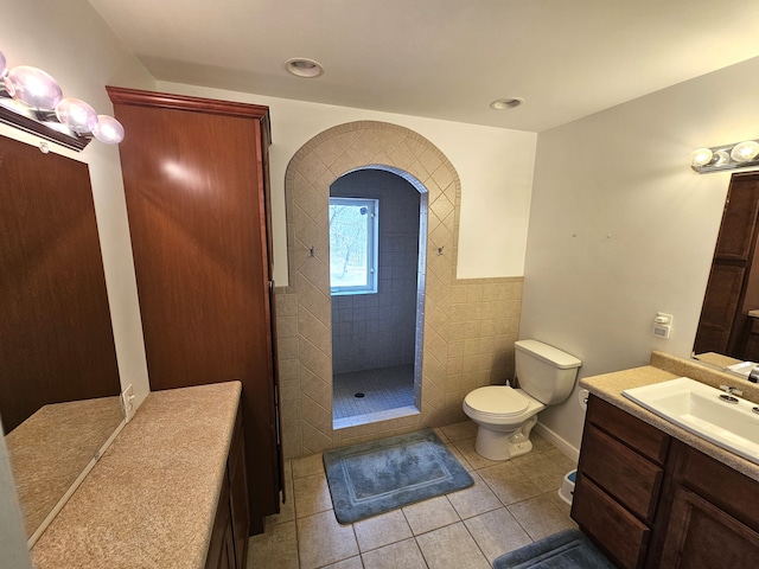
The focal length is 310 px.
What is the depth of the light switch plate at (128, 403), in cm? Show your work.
Opposite edges: (126, 386), (131, 419)
Actual size: about 12.4 cm
Size in the image = sqrt((131 - 126)^2 + (419 - 386)^2) = 33 px
Distance = focal length * actual size / size in the image = 310 * 12.4 / 33 = 116.5 cm
